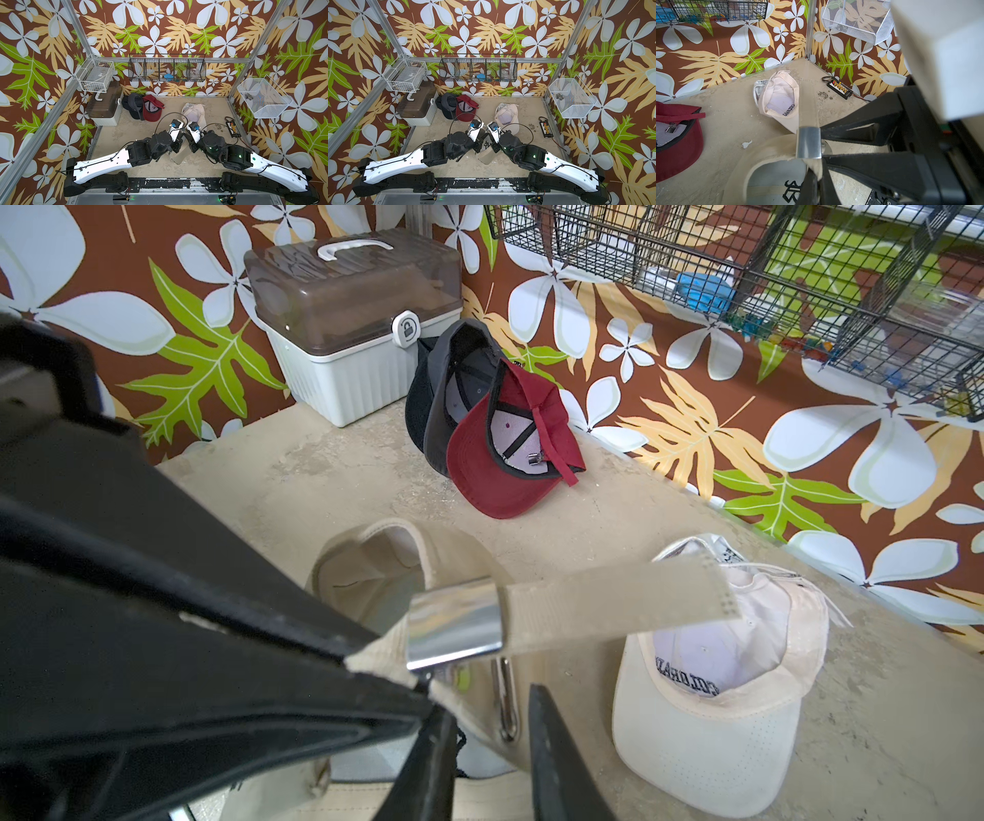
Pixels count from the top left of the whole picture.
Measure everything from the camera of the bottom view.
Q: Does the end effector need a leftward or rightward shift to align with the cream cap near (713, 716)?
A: right
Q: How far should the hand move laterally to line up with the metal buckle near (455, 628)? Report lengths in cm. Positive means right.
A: -0.8
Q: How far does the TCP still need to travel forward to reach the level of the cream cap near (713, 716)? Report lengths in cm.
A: 16.8
